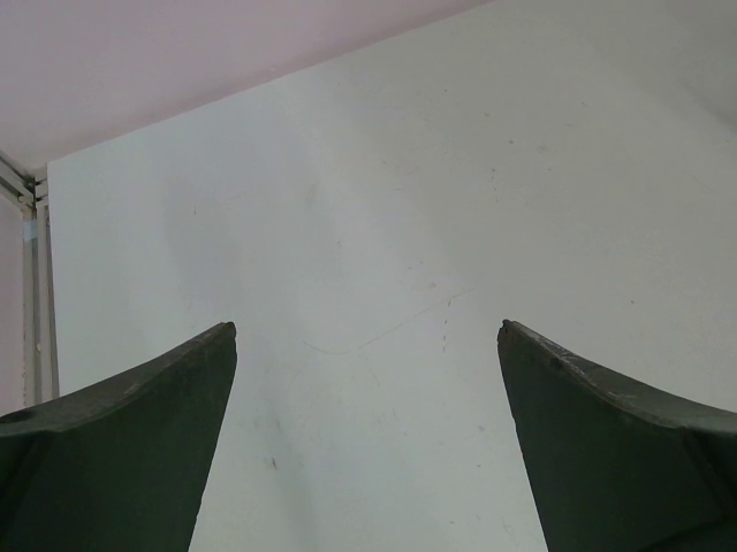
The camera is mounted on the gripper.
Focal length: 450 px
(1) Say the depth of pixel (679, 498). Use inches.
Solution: roughly 2.5 in
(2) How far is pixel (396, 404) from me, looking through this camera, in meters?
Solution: roughly 0.379 m
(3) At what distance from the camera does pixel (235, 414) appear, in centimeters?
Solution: roughly 38.8 cm
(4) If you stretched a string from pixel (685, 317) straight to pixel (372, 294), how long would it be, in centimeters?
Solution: roughly 27.7 cm
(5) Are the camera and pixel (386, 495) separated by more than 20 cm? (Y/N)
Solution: Y
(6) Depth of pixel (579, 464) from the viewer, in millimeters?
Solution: roughly 92 mm
